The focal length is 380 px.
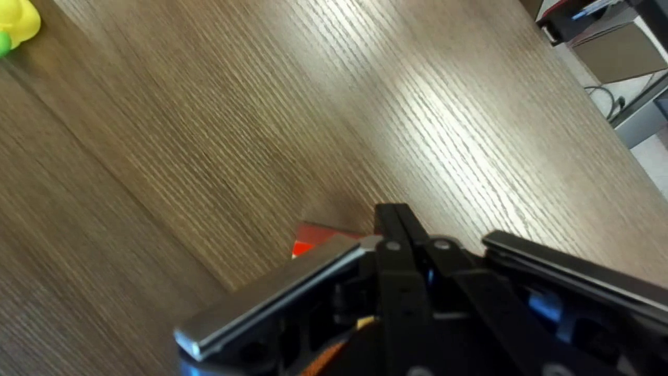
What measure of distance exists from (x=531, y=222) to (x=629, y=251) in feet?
0.256

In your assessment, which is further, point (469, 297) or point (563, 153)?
point (563, 153)

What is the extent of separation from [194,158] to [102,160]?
65mm

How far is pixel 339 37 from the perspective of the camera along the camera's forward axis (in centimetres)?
27.1

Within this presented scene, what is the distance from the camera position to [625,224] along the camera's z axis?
284 mm

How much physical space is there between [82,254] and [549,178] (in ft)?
1.127

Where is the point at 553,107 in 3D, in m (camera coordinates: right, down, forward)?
(0.159, -0.059, 0.278)

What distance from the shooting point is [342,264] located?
117mm

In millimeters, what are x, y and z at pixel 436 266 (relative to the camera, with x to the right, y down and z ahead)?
(31, 23, 115)

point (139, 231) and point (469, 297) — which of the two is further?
point (139, 231)

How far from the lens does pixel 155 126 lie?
27.1 centimetres

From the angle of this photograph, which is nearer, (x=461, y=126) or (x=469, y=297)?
(x=469, y=297)

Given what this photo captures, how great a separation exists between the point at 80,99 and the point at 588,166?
368 mm

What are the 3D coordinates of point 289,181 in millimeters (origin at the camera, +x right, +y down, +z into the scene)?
(-32, -5, 276)

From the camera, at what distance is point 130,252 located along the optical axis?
0.909 feet

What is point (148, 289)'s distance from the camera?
0.279 metres

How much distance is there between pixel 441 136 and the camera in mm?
277

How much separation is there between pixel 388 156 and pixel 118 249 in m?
0.206

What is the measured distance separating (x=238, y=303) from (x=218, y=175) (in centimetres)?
19.0

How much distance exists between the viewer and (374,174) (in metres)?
0.278

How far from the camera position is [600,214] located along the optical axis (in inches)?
11.14
